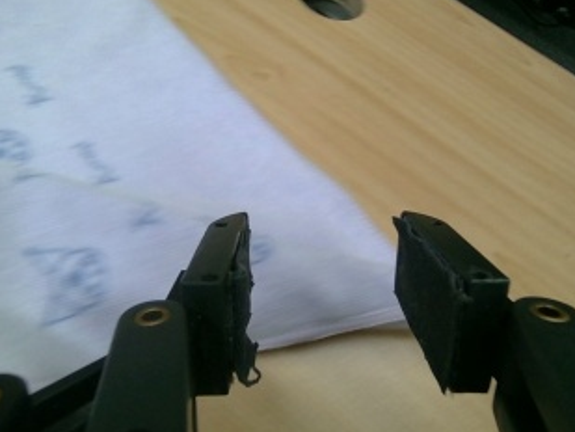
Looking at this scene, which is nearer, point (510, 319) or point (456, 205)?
point (510, 319)

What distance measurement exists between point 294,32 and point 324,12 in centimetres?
3.8

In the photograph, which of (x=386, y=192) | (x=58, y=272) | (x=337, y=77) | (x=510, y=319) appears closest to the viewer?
(x=510, y=319)

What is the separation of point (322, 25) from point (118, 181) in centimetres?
16.8

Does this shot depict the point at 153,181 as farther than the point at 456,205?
No

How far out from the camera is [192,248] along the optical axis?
6.71 inches

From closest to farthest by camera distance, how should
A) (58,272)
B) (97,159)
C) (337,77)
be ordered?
(58,272), (97,159), (337,77)

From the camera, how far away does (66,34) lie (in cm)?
20.9

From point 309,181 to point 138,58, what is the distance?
0.112 meters

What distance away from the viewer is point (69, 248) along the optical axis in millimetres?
159

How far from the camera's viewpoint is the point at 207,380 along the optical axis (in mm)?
74

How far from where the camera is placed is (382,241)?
193 millimetres

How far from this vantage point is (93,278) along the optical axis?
0.156 meters

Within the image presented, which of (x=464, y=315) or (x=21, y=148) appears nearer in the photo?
(x=464, y=315)

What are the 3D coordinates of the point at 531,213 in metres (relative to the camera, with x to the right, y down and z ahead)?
(0.137, -0.002, 0.226)

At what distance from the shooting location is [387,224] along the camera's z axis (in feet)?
0.655

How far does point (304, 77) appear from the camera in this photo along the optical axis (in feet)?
0.771

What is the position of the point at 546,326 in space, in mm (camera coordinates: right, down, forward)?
(41, 18, 63)

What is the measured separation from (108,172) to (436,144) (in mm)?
176

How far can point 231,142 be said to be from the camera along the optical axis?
0.201 meters

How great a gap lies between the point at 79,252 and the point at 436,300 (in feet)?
0.450

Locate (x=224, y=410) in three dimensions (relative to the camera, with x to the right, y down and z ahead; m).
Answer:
(-0.023, 0.070, 0.146)

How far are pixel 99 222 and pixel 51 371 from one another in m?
0.058
